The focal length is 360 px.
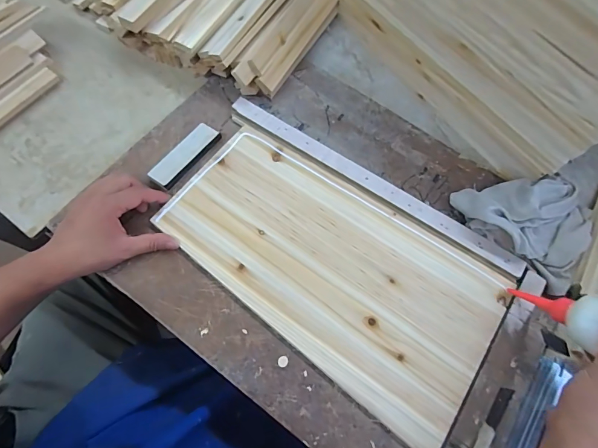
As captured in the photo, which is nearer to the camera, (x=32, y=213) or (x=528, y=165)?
(x=32, y=213)

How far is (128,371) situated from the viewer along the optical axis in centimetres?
50.5

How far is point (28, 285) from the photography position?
371 millimetres

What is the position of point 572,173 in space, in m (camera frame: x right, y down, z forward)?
(0.421, -0.077, 0.563)

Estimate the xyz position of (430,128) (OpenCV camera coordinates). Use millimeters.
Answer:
(206, -151, 569)

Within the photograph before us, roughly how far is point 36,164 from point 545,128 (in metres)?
0.68

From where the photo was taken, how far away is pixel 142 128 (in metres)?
0.52

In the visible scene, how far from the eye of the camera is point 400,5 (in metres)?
0.52

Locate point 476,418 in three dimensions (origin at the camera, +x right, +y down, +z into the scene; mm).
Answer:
(193, 212, 394)

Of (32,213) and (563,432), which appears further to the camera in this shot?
(32,213)

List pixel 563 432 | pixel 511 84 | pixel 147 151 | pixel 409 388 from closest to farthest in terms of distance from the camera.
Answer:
1. pixel 563 432
2. pixel 409 388
3. pixel 511 84
4. pixel 147 151

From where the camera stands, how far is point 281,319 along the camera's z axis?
0.43 m

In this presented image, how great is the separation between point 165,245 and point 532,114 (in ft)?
1.61

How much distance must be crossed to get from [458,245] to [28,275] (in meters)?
0.51

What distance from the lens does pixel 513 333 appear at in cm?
43.5

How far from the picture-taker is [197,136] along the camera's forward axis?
0.50m

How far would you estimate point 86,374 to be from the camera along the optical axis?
49.3cm

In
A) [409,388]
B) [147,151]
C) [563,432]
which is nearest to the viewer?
[563,432]

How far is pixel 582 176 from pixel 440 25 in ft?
1.06

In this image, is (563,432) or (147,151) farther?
(147,151)

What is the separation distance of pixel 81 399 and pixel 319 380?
322 millimetres

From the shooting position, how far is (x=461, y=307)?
0.45 metres

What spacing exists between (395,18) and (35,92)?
550 millimetres
